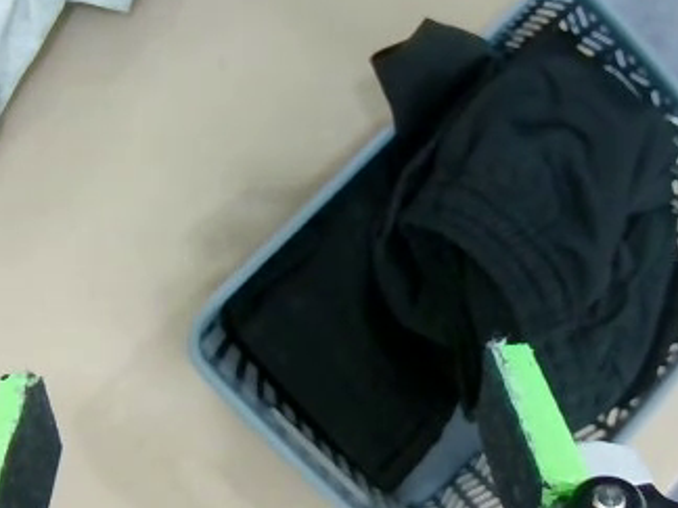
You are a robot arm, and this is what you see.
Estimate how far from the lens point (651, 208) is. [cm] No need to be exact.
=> It's about 40 centimetres away.
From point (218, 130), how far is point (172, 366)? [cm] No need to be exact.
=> Somewhere around 16 centimetres.
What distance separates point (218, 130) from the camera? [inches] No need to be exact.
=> That's 20 inches.
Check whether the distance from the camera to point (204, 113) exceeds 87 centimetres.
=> No
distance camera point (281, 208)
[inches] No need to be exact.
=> Point (281, 208) sits about 20 inches away.
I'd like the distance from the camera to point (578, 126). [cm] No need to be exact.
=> Close to 37 centimetres.
